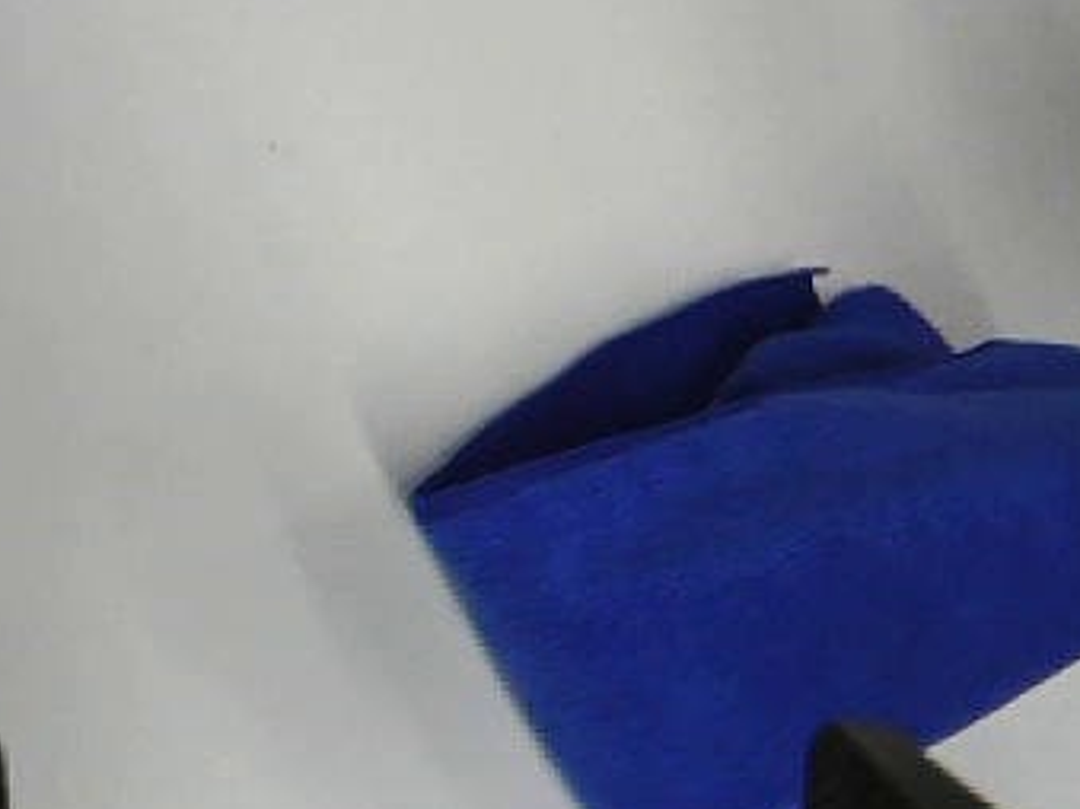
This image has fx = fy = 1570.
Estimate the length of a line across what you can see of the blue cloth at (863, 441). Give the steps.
Physical size: about 13.1 cm
Endpoints: (765, 279), (1015, 694)
Size in pixels = sqrt((1015 - 765)^2 + (694 - 279)^2) = 484 px
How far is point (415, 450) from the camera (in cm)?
40.9
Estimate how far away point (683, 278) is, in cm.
44.0
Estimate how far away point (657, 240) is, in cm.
43.9
